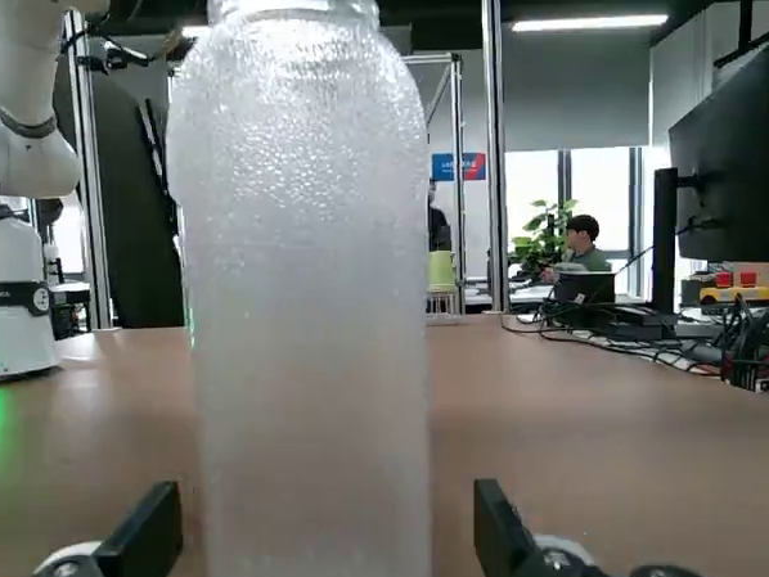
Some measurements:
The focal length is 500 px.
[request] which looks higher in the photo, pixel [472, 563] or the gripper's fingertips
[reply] The gripper's fingertips.
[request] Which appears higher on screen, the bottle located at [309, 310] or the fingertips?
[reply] The bottle located at [309, 310].
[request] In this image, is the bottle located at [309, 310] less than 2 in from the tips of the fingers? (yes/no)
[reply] No.
